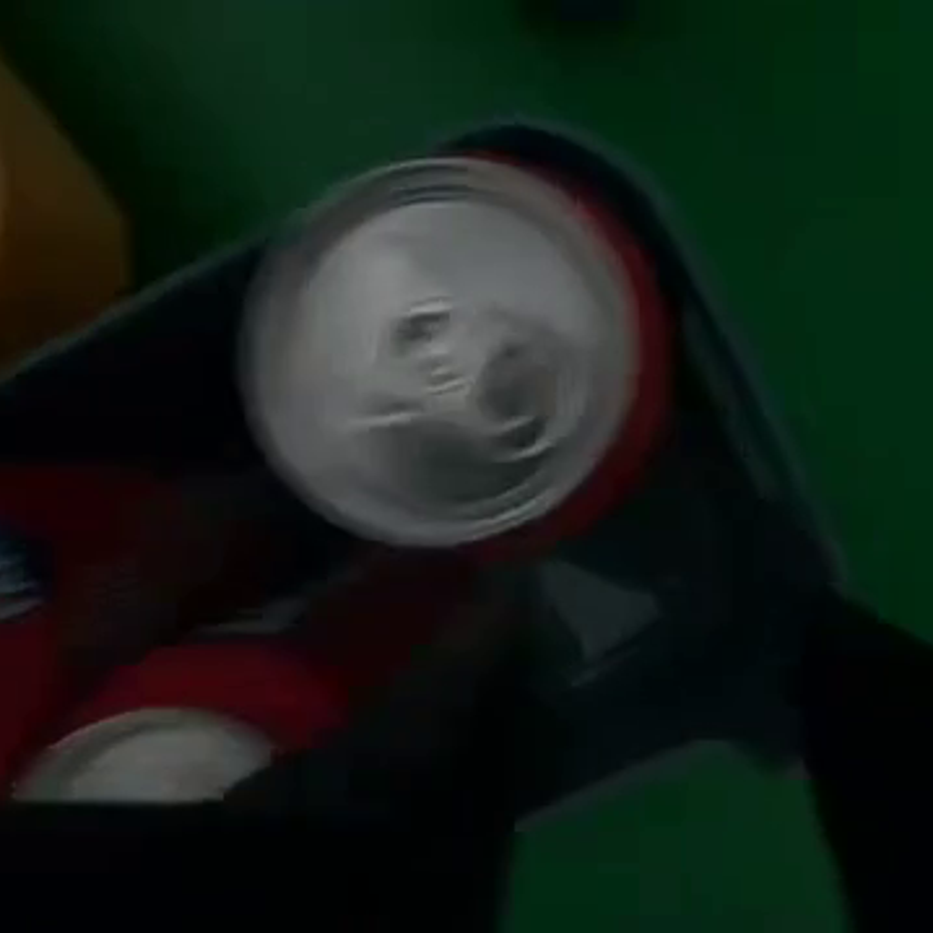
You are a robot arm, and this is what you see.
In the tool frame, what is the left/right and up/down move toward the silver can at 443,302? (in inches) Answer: The in-plane displacement from the gripper axis to the silver can at 443,302 amounts to 1.1 inches to the left and 1.4 inches up.
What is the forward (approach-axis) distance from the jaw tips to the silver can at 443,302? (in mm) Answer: The approach depth from the fingertips to the silver can at 443,302 is about 26 millimetres.
